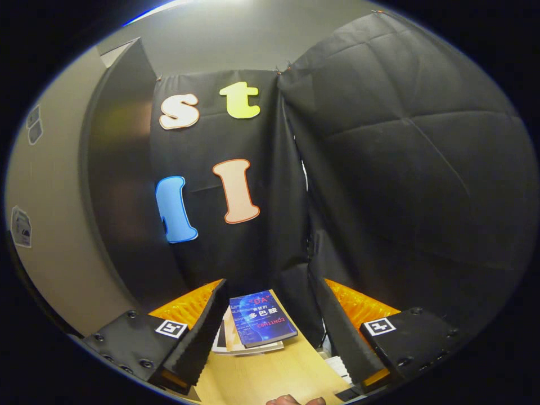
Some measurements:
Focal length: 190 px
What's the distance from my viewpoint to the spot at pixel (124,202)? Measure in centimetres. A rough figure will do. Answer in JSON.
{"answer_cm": 28}
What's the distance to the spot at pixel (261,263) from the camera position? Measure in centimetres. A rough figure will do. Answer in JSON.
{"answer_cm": 89}
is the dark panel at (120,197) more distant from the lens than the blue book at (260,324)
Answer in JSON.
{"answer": false}
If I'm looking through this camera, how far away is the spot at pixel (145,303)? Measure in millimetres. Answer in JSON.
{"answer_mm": 246}
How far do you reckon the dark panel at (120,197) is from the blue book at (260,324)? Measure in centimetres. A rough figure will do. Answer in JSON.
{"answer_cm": 56}
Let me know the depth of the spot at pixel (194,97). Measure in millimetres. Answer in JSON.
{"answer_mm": 697}
